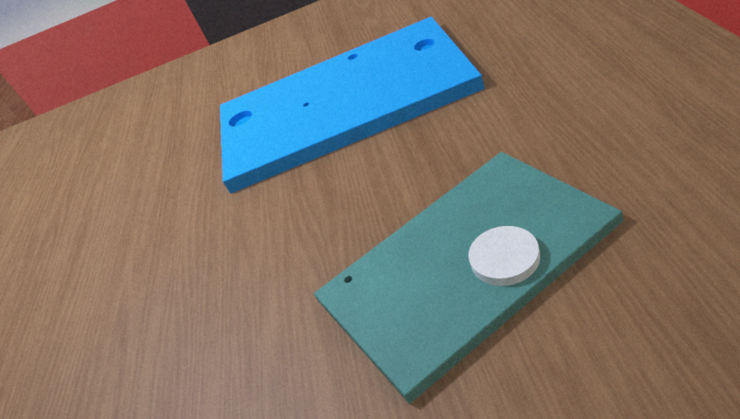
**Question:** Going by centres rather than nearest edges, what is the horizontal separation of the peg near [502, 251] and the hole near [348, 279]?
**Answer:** approximately 9 cm

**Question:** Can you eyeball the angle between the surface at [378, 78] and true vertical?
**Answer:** approximately 90°

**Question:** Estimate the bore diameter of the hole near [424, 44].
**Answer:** approximately 2 cm

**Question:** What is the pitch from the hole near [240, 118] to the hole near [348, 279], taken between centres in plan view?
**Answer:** approximately 23 cm

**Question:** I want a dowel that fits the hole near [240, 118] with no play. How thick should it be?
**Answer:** approximately 2 cm

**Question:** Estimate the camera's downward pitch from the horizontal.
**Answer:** approximately 40°

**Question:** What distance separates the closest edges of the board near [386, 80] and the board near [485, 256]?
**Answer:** approximately 9 cm

